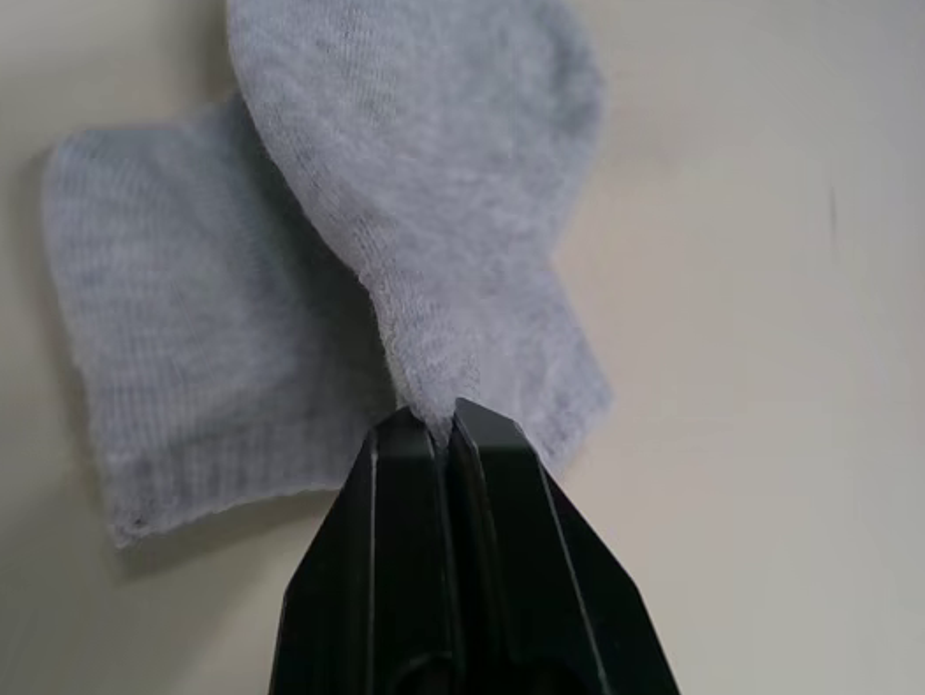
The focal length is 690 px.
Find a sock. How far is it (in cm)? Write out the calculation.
Location: (225, 347)
Edge pixels: (175, 123), (260, 499)
Span in the image = √((260 − 175)² + (499 − 123)²) = 385 px
Actual span ≈ 6.7 cm
Depth = focal length × actual span / span in the image = 690 × 6.7 / 385 = 12.0 cm
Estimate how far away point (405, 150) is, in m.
0.144
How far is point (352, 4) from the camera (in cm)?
14.9
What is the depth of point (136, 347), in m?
0.106
